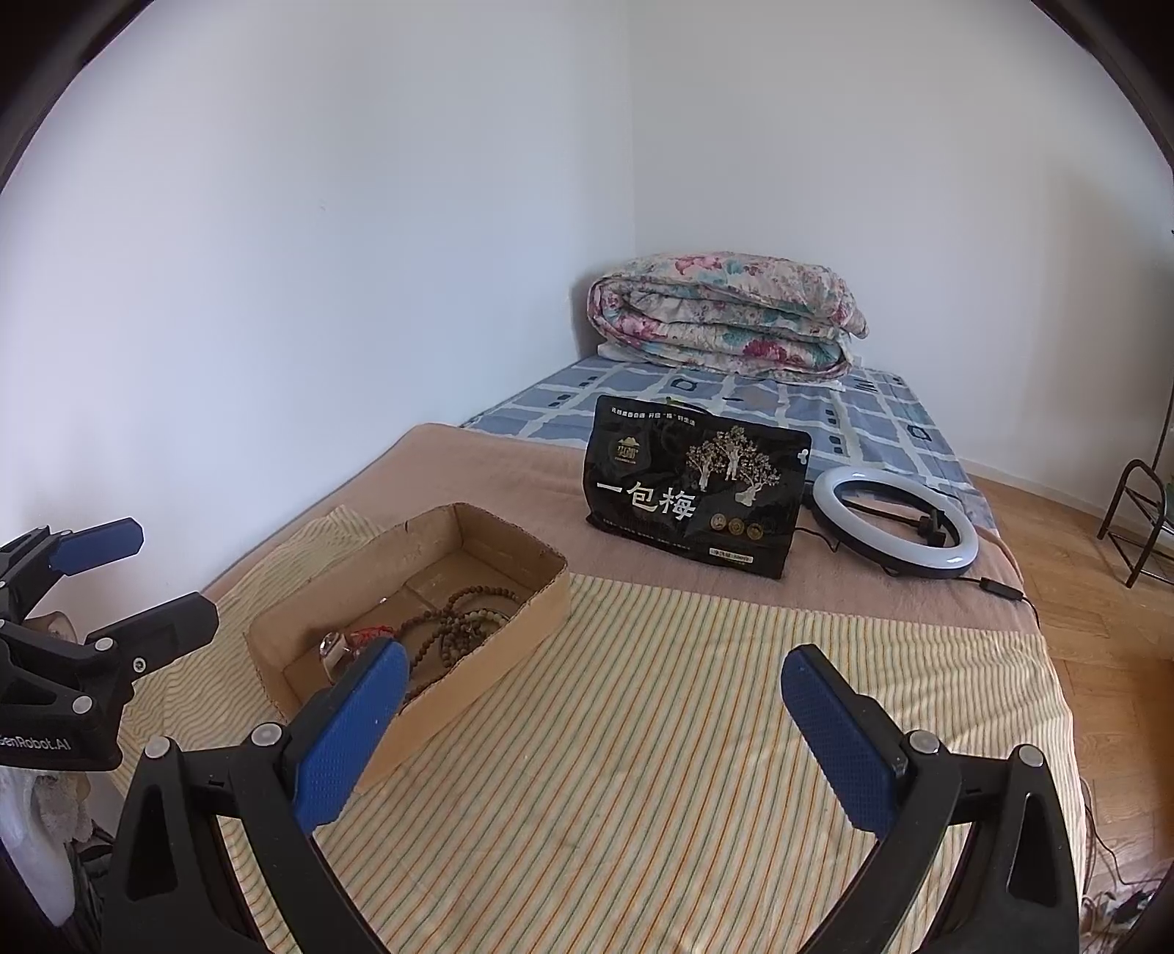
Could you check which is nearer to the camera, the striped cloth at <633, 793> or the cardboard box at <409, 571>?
The striped cloth.
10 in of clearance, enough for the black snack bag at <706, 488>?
Yes.
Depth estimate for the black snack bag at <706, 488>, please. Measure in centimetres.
45.0 cm.
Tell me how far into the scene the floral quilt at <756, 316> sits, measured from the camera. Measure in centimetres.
101.9 cm.
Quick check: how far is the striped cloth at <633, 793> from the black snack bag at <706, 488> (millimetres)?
299 mm.
